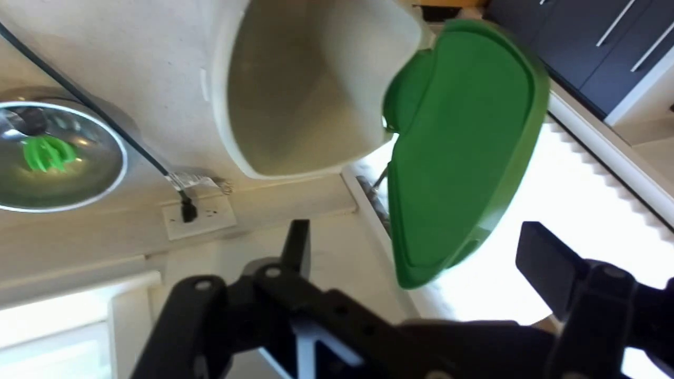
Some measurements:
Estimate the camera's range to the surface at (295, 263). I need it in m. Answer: 0.125 meters
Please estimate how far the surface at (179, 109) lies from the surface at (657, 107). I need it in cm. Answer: 163.3 centimeters
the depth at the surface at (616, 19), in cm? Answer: 136.0 centimeters
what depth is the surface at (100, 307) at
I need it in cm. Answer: 63.4 centimeters
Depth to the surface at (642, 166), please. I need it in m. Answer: 1.267 meters
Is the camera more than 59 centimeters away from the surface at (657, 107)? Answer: Yes
